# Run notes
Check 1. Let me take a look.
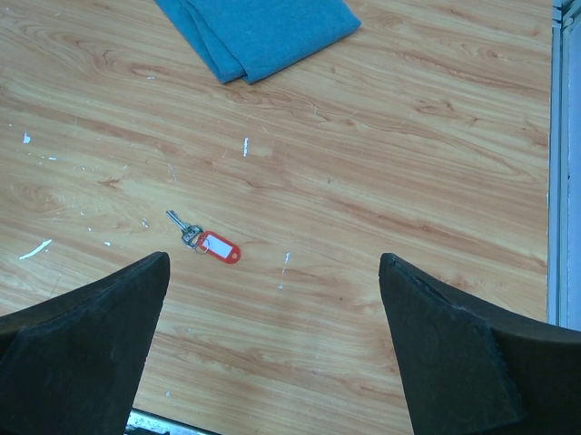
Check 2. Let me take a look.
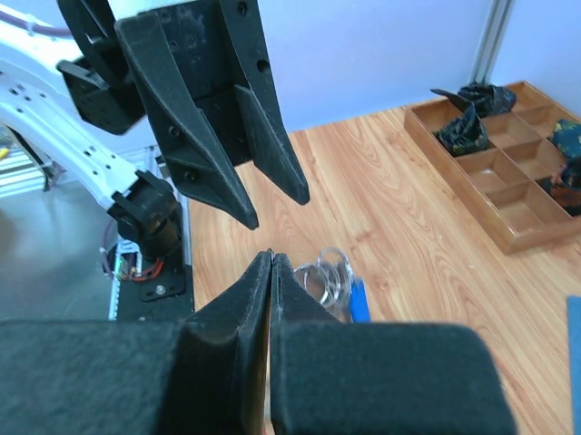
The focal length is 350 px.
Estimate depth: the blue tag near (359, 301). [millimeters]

479 mm.

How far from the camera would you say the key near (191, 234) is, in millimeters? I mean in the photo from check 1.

382 mm.

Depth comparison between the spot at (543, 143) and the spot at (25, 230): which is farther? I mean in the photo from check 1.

The spot at (543, 143).

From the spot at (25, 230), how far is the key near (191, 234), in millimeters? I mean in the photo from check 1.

173 mm.

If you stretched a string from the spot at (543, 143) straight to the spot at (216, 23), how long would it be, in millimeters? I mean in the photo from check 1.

458 mm.

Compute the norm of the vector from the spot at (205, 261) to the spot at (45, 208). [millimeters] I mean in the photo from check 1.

184 mm.

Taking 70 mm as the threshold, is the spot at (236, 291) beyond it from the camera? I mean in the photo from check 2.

Yep.

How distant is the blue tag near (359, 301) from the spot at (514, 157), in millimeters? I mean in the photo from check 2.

400 mm.

